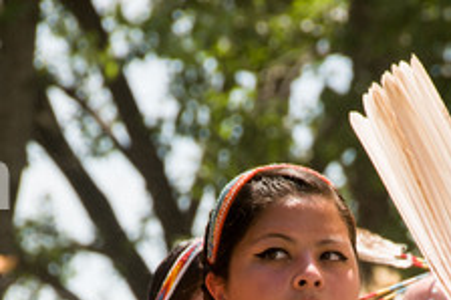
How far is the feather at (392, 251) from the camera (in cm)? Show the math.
Endpoints: (356, 241), (427, 269)
Actual span ~ 18.8 cm
Span in pixels = sqrt((427 - 356)**2 + (269 - 241)**2) = 76 px
Focal length ~ 3030 px
Depth = focal length * actual span / span in pixels = 3030 * 18.8 / 76 = 749.5 cm
